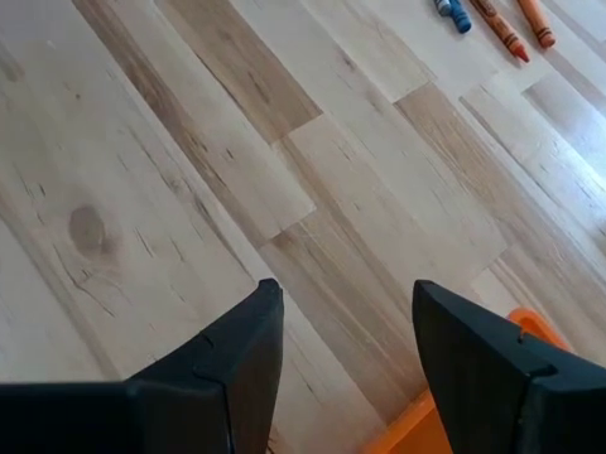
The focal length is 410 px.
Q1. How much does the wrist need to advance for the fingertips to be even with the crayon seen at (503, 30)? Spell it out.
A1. twenty-four centimetres

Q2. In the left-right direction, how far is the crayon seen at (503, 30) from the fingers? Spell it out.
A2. right: thirteen centimetres

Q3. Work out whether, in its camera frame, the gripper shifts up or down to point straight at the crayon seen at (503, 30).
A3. up

